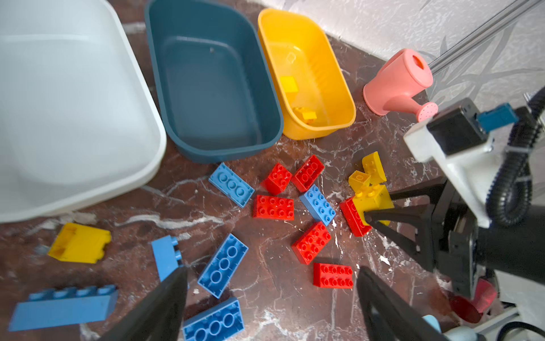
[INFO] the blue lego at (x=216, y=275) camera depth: 239 mm.
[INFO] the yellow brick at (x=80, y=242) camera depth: 192 mm.
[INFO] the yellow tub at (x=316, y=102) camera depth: 432 mm.
